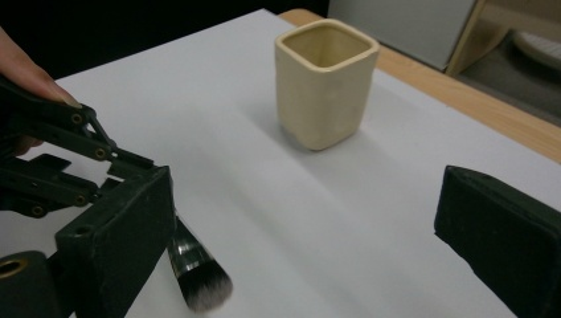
Which one is more distant from the lens: the spot at pixel (82, 27) or the spot at pixel (25, 220)? -> the spot at pixel (82, 27)
hey which is further back, the spot at pixel (28, 200) or the spot at pixel (495, 39) -> the spot at pixel (495, 39)
What's the camera depth reading for the spot at pixel (434, 40)? -> ~1375 millimeters
What's the range from the camera to the spot at pixel (297, 263)? -> ~243 millimeters
depth from camera for the spot at pixel (420, 157) -> ~317 millimeters
